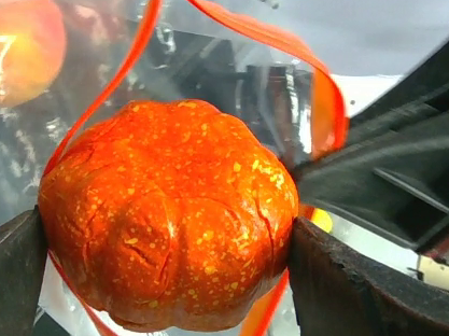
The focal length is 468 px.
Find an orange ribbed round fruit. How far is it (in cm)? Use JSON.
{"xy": [167, 212], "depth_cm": 11.7}
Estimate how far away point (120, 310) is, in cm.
11.9
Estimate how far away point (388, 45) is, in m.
0.712
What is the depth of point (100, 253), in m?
0.118
